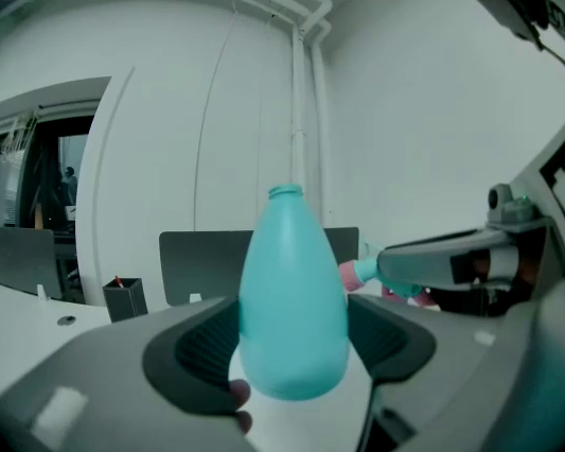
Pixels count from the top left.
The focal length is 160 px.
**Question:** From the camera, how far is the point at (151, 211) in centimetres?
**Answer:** 55.5 cm

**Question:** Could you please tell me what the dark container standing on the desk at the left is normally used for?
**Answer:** Holding pens and pencils

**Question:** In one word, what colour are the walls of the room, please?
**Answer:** White

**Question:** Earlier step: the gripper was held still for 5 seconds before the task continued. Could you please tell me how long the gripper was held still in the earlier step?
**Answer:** 5 seconds

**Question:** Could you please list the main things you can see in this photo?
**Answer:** Bottle, gripper, pen holder, desk dividers, pipes

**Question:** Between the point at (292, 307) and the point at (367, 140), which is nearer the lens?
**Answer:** the point at (292, 307)

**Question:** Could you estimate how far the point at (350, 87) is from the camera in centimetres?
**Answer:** 86.2 cm

